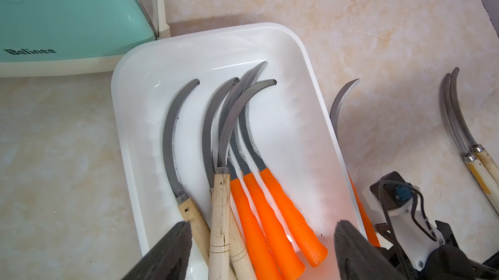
[request] From the wrist camera's point of view, how high or low is the white tray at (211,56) relative to the gripper's aim?
[reply] Up 3.1 centimetres
[request] Where does the white tray sit, left or right, with respect to the gripper?
[reply] Left
[request] By how much should the gripper move forward to bring its tips level with the white tray?
[reply] Approx. 24.0 centimetres
